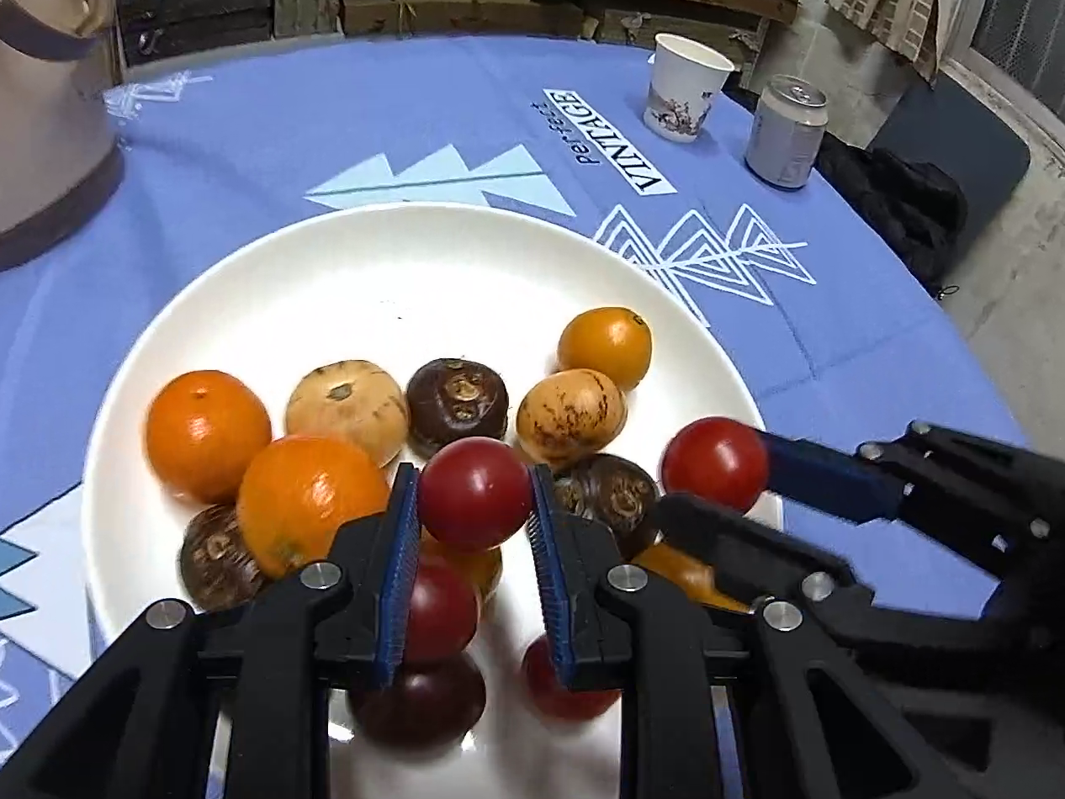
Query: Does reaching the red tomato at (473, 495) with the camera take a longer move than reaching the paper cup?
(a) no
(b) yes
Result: (a) no
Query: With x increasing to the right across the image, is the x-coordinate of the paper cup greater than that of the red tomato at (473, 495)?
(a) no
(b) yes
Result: (b) yes
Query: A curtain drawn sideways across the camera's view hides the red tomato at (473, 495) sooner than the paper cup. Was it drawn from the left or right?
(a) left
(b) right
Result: (a) left
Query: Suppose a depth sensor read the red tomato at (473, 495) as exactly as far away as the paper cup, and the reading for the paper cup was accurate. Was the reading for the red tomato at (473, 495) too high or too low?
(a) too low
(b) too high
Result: (b) too high
